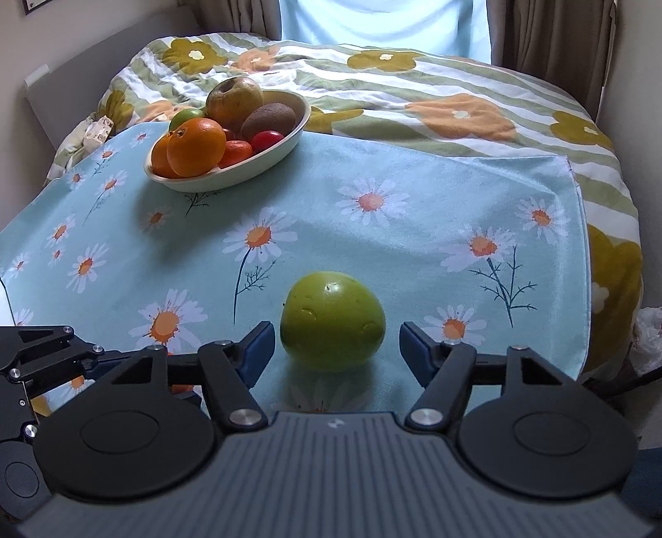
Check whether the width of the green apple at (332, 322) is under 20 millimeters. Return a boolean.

False

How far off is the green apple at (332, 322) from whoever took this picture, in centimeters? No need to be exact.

About 13 centimeters.

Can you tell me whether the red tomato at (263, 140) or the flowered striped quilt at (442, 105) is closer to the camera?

The red tomato is closer.

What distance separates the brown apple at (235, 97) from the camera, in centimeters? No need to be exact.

Roughly 31 centimeters from the viewpoint.

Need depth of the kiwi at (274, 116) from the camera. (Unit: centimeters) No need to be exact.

Estimated at 30 centimeters.

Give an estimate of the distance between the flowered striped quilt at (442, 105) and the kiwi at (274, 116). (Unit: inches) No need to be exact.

Roughly 23 inches in a straight line.

